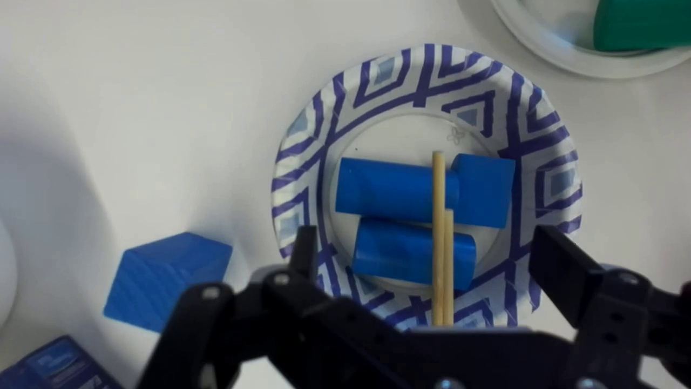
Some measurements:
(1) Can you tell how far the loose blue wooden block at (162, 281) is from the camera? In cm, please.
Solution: 16.1
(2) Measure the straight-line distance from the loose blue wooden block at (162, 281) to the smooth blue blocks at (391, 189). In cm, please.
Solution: 10.9
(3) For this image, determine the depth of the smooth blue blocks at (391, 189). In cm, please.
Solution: 19.5
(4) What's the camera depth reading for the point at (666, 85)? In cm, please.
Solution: 22.2
